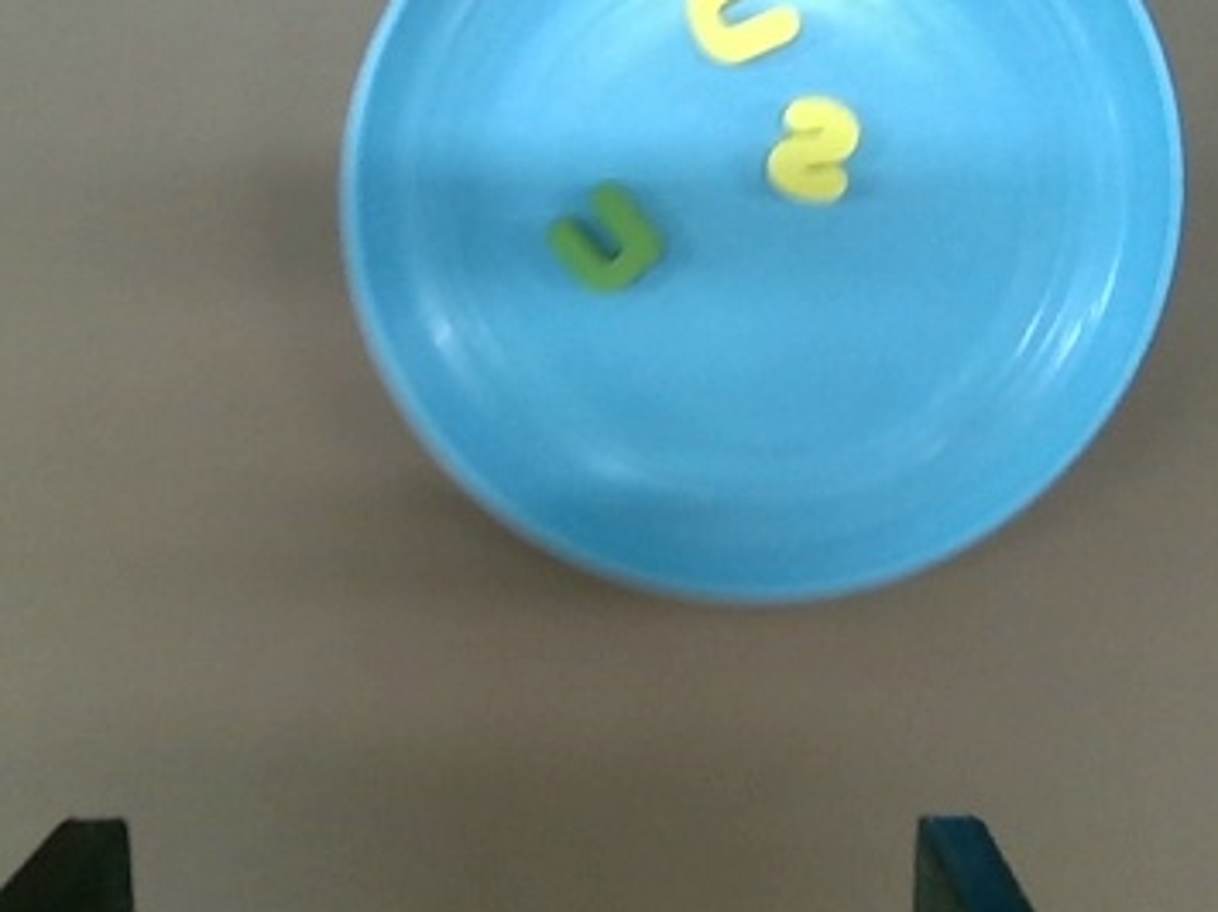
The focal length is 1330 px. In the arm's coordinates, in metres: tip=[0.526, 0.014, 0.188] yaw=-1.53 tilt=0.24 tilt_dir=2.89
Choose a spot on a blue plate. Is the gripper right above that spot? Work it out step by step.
Blue plate: at (1017, 437)
Going straight down, the gripper lands at: (620, 359)
Gap right in the image ≈ 0.099 m
Gap up in the image ≈ -0.018 m
Image right, in the arm's axes = (cos(yaw), sin(yaw)) = (cos(-1.53), sin(-1.53)) = (0.041, -0.999)
Image up, in the arm's axes = (-sin(yaw), cos(yaw)) = (0.999, 0.041)
Move = gap right × image right + gap up × image up = 0.099 × (0.041, -0.999) + (-0.018) × (0.999, 0.041) = (-0.014, -0.100) m
Goal = tip + move = (0.526, 0.014) + (-0.014, -0.100) = (0.512, -0.086) m
Distance to move = √((-0.014)² + (-0.100)²) = 0.101 m
Lined up (within 0.02 m)? 0.101 ≥ 0.02, so no
